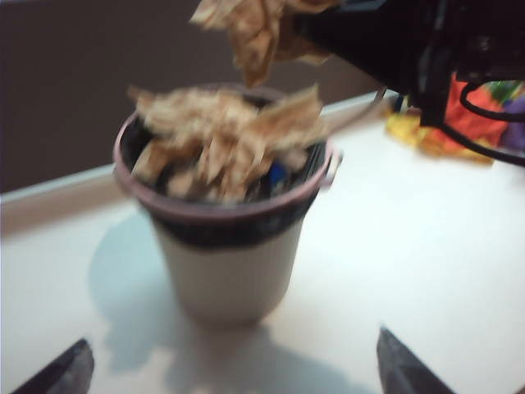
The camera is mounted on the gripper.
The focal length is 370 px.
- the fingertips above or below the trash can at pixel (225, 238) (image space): Below
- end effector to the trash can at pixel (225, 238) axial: 24 cm
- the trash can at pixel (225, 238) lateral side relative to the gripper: Left
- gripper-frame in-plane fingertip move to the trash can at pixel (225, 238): Left by 4 cm and down by 13 cm
